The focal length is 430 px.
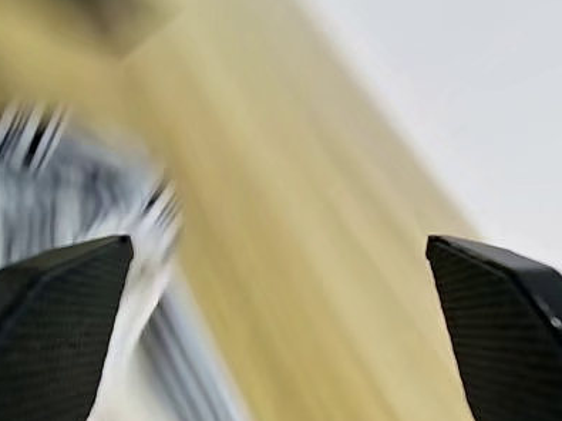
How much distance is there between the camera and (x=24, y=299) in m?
0.060

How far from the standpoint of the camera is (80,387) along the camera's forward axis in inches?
2.98

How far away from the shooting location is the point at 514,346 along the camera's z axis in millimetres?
70

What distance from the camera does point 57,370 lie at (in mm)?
67

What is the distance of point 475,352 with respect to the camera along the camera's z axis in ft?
0.274

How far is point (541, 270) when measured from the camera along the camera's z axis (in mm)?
73
